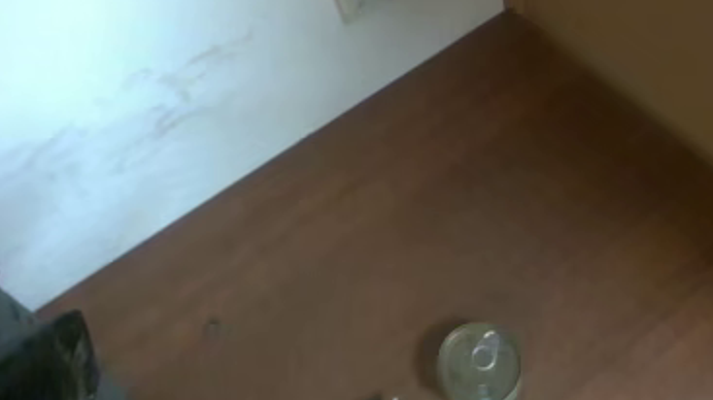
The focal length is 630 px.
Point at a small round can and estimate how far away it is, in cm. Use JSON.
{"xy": [476, 364], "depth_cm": 56.3}
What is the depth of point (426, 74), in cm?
82.3
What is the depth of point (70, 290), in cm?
71.1
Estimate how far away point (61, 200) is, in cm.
63.1
